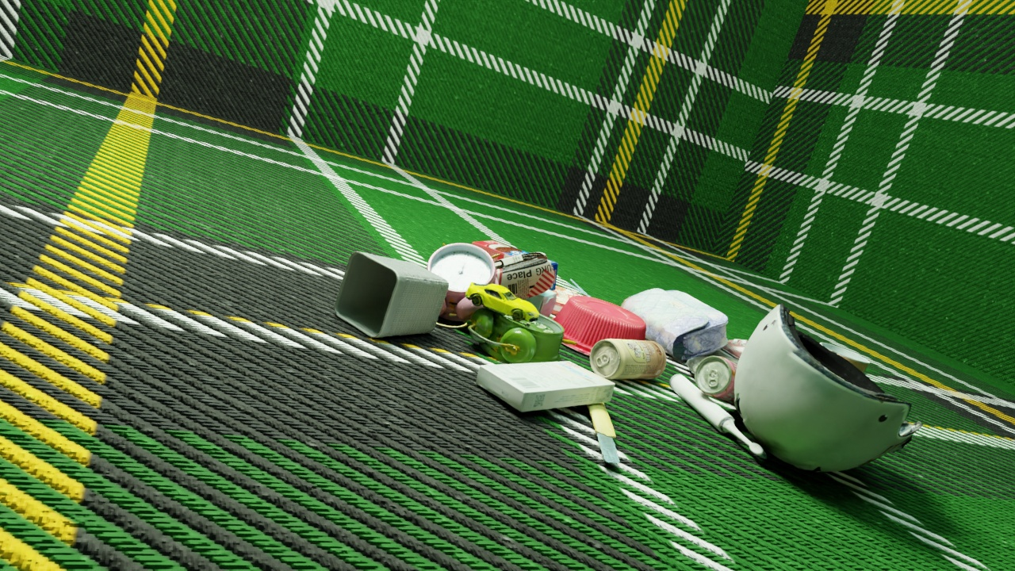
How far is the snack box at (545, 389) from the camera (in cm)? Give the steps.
Edge pixels: (484, 388), (614, 383)
Physical span ≈ 15.7 cm
Span in the image = sqrt((614 - 484)^2 + (388 - 383)^2) = 130 px
Focal length ≈ 730 px
Depth = focal length * physical span / span in the image = 730 * 15.7 / 130 = 88.2 cm
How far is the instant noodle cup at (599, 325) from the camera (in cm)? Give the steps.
Edge pixels: (556, 321), (644, 322)
Physical span ≈ 14.6 cm
Span in the image = sqrt((644 - 556)^2 + (322 - 321)^2) = 88 px
Depth = focal length * physical span / span in the image = 730 * 14.6 / 88 = 121.1 cm
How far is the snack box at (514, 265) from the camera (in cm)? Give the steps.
Edge pixels: (472, 243), (557, 267)
Physical span ≈ 17.3 cm
Span in the image = sqrt((557 - 472)^2 + (267 - 243)^2) = 88 px
Depth = focal length * physical span / span in the image = 730 * 17.3 / 88 = 143.5 cm
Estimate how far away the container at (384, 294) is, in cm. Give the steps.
Edge pixels: (340, 285), (439, 314)
Physical span ≈ 13.5 cm
Span in the image = sqrt((439 - 340)^2 + (314 - 285)^2) = 103 px
Depth = focal length * physical span / span in the image = 730 * 13.5 / 103 = 95.7 cm
